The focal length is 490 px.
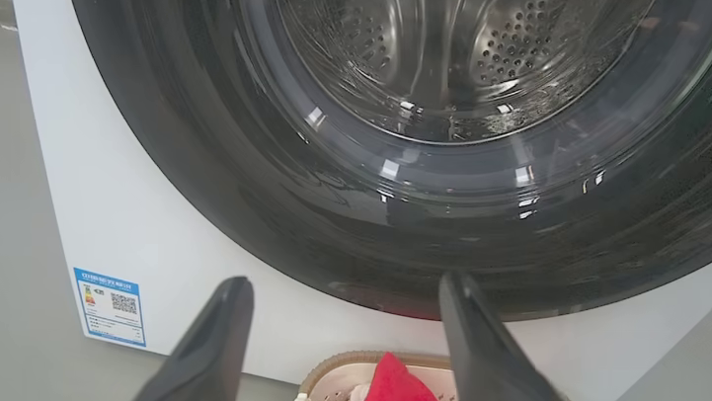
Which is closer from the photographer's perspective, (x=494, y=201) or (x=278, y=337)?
(x=494, y=201)

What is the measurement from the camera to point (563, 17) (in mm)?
325

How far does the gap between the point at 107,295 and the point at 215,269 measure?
5.46 inches

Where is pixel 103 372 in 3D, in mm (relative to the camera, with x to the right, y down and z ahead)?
(-284, 194, 528)

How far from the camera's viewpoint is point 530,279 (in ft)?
1.209

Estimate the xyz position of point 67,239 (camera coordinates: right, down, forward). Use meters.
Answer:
(-0.272, 0.037, 0.444)

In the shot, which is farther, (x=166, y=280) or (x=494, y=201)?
(x=166, y=280)

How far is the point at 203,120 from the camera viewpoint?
32.0 centimetres

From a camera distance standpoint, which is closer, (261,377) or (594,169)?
(594,169)

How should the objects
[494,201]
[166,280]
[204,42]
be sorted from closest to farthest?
[204,42] < [494,201] < [166,280]

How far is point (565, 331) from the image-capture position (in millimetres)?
448

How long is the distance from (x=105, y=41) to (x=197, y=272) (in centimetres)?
22.8

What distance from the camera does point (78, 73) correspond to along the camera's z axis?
339mm

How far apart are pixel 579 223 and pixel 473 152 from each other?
9.2 centimetres

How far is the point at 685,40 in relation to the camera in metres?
0.299

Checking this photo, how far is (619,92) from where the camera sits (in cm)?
33.3

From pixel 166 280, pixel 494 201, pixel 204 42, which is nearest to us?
pixel 204 42

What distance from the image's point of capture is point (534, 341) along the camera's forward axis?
45.8 centimetres

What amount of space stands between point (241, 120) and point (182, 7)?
7.9 centimetres

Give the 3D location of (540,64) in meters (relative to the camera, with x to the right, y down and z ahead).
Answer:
(0.131, -0.096, 0.346)

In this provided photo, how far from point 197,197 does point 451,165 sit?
0.633 feet

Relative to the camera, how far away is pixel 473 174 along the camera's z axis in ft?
1.232

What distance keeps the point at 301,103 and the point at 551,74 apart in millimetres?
180
